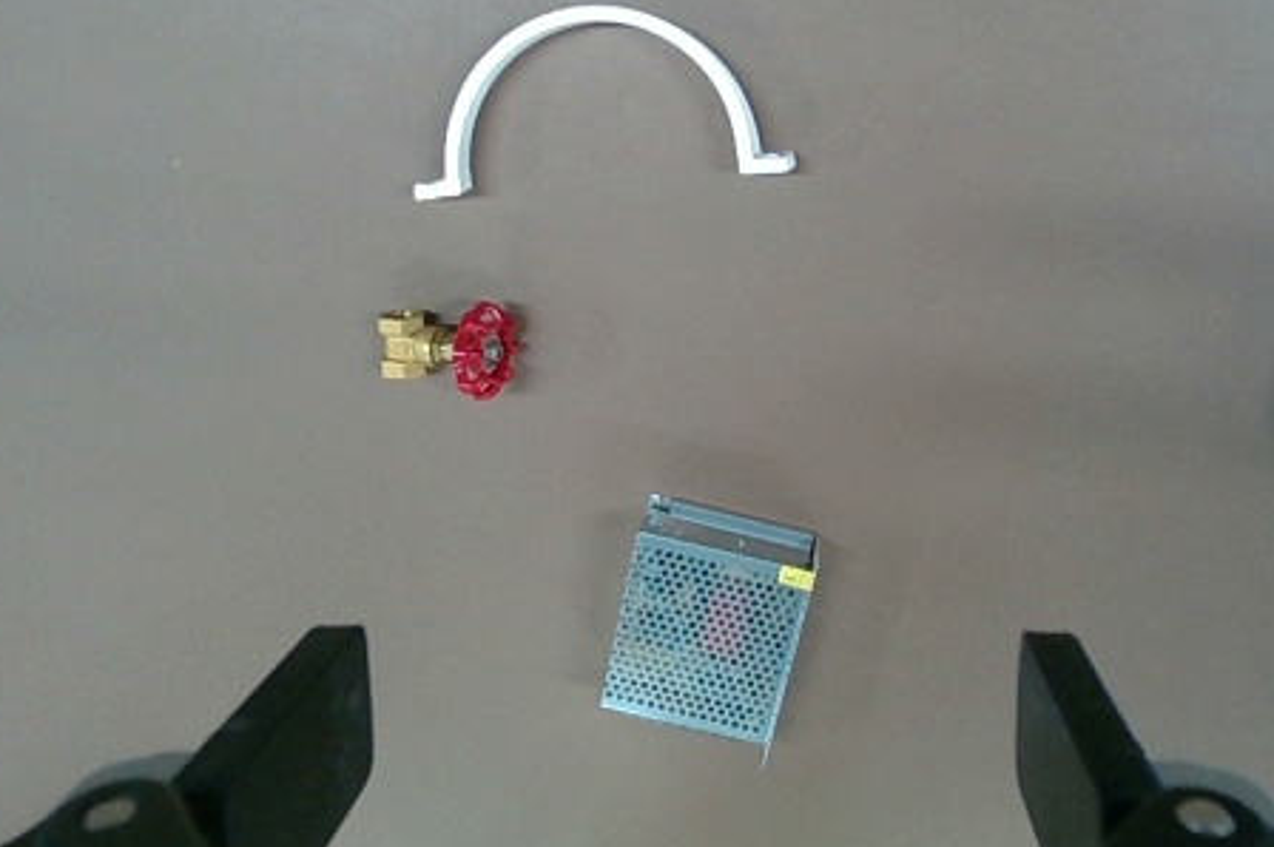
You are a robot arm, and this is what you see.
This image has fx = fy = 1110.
Is the perforated metal box near (718, 578) narrow enough to fit between gripper fingers that open to 5 cm?
no
Imagine sliding the perforated metal box near (718, 578) to where the white curved plastic clip near (592, 15) is: how far left/right, up/down and forward/back does it go, by the camera's axes? [centimetres]
6.2 cm left, 29.6 cm up, 4.0 cm back
